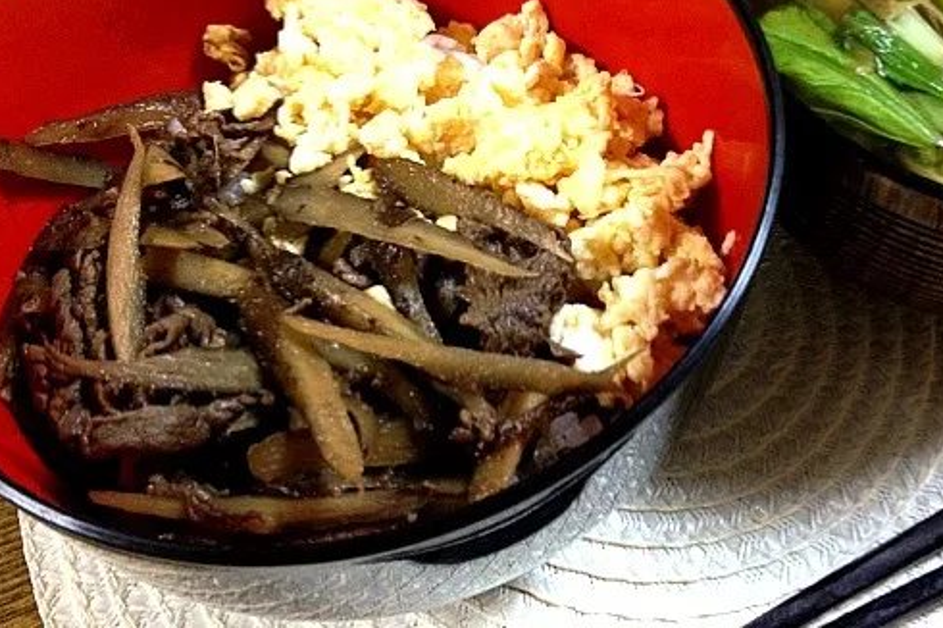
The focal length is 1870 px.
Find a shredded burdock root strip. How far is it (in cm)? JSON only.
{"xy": [464, 363], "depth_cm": 32.5}
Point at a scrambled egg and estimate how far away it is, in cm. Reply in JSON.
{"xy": [497, 143], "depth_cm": 36.0}
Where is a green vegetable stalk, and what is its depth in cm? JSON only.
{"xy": [841, 81], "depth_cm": 37.5}
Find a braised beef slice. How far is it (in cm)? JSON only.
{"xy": [514, 295], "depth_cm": 33.6}
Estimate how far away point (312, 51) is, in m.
0.376
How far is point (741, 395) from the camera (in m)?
0.373
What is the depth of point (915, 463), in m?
0.364
